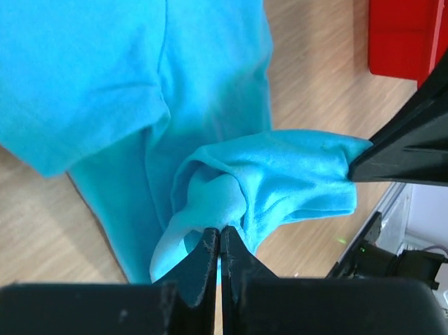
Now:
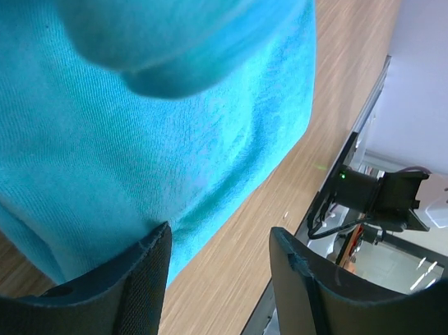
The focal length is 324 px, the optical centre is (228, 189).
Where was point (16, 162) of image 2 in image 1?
[112, 213]
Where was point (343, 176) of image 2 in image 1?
[363, 250]
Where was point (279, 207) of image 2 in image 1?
[286, 267]
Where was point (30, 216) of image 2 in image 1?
[113, 236]
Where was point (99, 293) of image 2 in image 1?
on the gripper
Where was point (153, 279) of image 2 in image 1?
on the gripper
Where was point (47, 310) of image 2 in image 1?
on the gripper
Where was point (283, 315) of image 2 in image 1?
on the gripper
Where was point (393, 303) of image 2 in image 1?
on the gripper
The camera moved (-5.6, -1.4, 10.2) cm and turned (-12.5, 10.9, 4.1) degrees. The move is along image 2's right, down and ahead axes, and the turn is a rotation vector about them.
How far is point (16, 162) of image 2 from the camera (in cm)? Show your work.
Same point in image 1: (112, 213)
Lens distortion: small
Without the rotation = (112, 213) rotated by (12.5, -10.9, -4.1) degrees = (35, 152)
Disparity in x = 35 - 16 = 19 px
Pixels from centre = 35 - 228 = -193 px
Depth = (focal length · move right - pixels from centre · move ahead) / disparity = (324 · (-5.6) - (-193) · 10.2) / 19 = (-1814.4 - (-1968.6)) / 19 = 154.2 / 19 = 8.1 cm
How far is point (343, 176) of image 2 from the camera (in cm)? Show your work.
Same point in image 1: (363, 250)
Lens distortion: small
Without the rotation = (363, 250) rotated by (12.5, -10.9, -4.1) degrees = (295, 170)
Disparity in x = 295 - 343 = -48 px
Pixels from centre = 295 - 228 = 67 px
Depth = (focal length · move right - pixels from centre · move ahead) / disparity = (324 · (-5.6) - 67 · 10.2) / (-48) = (-1814.4 - 683.4) / (-48) = -2497.8 / (-48) = 52.0 cm
